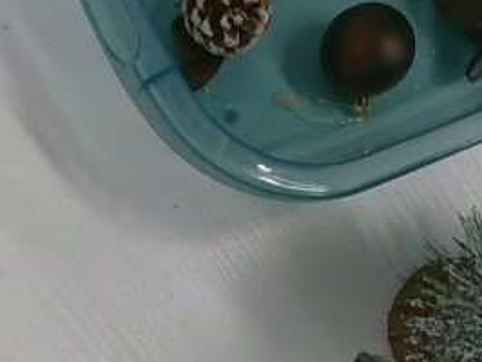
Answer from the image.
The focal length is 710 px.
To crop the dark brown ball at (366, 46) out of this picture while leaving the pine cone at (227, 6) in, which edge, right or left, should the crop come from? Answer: right
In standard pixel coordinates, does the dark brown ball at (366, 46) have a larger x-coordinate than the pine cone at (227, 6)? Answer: yes
